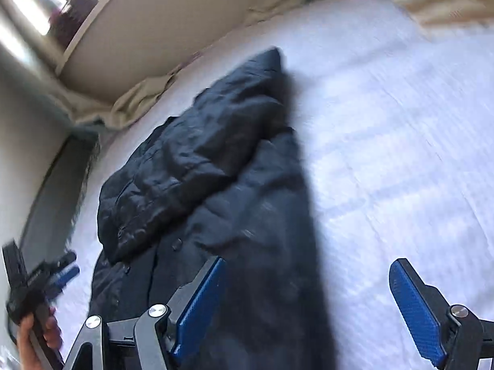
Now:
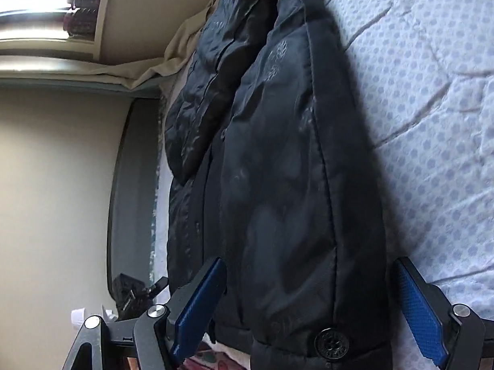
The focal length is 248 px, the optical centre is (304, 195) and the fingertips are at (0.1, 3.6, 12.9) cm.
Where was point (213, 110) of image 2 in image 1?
[167, 215]
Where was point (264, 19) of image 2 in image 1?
[242, 153]
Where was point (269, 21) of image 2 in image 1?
[245, 157]
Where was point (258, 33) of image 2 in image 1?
[233, 167]
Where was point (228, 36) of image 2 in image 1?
[203, 152]
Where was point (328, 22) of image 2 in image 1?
[304, 192]
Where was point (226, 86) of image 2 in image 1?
[187, 199]
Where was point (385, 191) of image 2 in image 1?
[332, 336]
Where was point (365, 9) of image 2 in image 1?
[338, 192]
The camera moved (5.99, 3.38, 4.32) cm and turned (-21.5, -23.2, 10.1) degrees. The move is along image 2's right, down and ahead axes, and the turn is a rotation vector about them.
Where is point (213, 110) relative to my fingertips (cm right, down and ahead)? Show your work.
Match in image 1: (167, 215)
Lens distortion: too large to triangulate
Depth by eye ~ 28.2 cm
Right of the camera ~ -11.3 cm
Down from the camera ~ -10.6 cm
Offset = (right, down, depth) - fingertips = (-11.3, -10.6, 28.2) - (0.1, 3.6, 12.9) = (-11.4, -14.2, 15.3) cm
Between the fingers? no
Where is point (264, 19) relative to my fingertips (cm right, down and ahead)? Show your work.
Match in image 1: (242, 153)
Lens distortion: too large to triangulate
Depth by eye ~ 19.1 cm
Right of the camera ~ -3.8 cm
Down from the camera ~ -16.8 cm
Offset = (right, down, depth) - fingertips = (-3.8, -16.8, 19.1) - (0.1, 3.6, 12.9) = (-3.9, -20.4, 6.2) cm
Between the fingers? no
